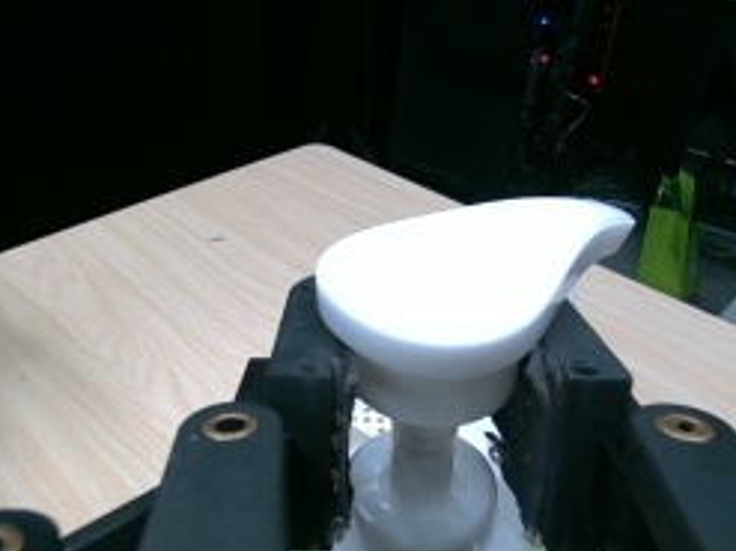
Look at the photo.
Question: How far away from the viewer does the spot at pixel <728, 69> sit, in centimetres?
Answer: 187.2 cm

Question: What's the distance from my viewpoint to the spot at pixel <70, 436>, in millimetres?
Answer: 395 mm

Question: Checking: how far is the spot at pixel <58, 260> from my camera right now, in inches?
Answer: 21.9 in

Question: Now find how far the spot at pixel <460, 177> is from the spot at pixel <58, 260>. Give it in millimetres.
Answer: 1431 mm

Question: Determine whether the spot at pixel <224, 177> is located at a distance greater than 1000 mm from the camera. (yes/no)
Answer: no

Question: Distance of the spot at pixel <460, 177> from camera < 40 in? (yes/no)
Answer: no

